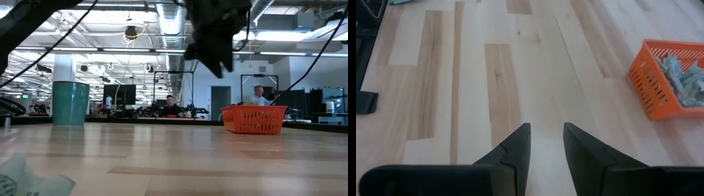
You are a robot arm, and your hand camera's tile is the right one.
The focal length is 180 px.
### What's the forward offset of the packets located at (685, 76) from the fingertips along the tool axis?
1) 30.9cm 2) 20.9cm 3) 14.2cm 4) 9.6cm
3)

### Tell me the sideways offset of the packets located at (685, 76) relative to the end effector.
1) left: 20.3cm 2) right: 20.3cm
2)

